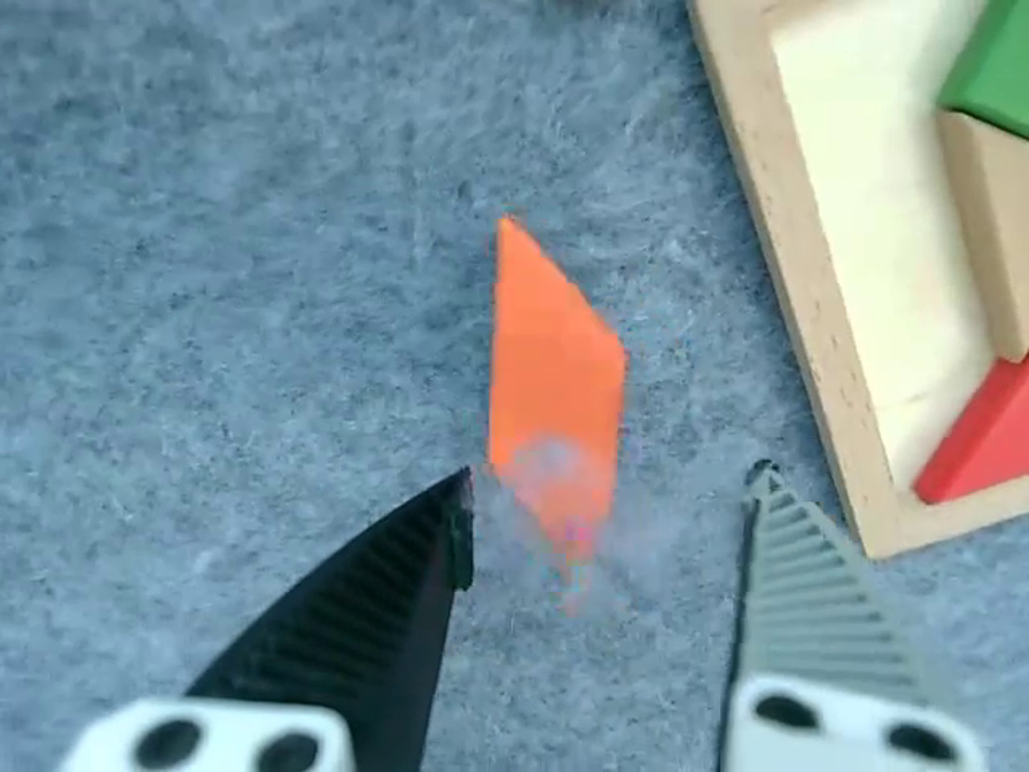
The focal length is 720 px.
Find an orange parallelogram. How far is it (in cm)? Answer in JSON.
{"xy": [555, 396], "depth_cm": 14.0}
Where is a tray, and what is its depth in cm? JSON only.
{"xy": [798, 258], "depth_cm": 12.8}
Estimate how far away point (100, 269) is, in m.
0.14
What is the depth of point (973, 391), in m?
0.14
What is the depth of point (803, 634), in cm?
8.5
